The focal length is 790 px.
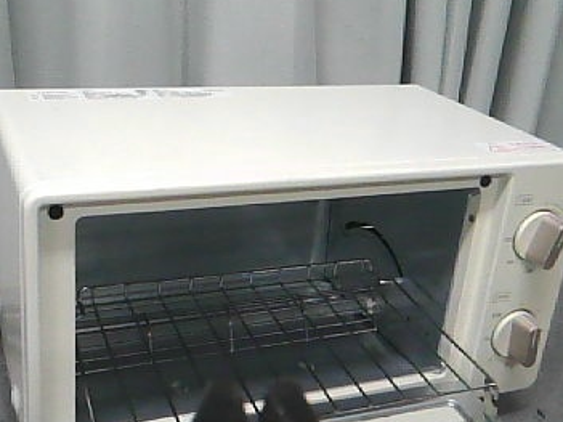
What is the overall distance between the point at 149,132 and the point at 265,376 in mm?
199

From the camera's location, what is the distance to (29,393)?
16.93 inches

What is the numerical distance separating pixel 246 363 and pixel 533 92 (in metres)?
0.495

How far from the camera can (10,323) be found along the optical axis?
48.3cm

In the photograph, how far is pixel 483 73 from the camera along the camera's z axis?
2.833ft

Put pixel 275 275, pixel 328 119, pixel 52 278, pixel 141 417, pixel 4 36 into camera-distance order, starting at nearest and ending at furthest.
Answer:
pixel 52 278 < pixel 141 417 < pixel 328 119 < pixel 4 36 < pixel 275 275

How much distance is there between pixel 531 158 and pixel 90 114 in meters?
0.288

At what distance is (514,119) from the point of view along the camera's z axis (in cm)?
89.5

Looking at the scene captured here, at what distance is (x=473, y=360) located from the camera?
0.546 metres

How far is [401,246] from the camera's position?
2.015 ft

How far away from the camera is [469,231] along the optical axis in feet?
1.728

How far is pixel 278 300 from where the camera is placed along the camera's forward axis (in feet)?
2.204

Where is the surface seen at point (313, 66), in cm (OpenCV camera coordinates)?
(3.0, -13.6, 74.9)

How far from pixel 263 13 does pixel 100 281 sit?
276 millimetres

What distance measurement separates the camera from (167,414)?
19.47 inches

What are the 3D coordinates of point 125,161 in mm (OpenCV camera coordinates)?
(-87, -28, 438)

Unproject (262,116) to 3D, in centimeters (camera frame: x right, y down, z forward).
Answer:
(-1.4, -6.6, 55.2)

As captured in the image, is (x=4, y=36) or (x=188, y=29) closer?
(x=4, y=36)

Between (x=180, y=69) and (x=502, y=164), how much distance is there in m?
0.335

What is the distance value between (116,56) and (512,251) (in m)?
0.362

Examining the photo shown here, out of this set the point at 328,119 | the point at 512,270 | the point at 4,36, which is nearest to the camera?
the point at 512,270

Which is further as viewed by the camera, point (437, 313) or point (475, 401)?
point (437, 313)

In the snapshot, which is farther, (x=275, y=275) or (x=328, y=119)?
(x=275, y=275)
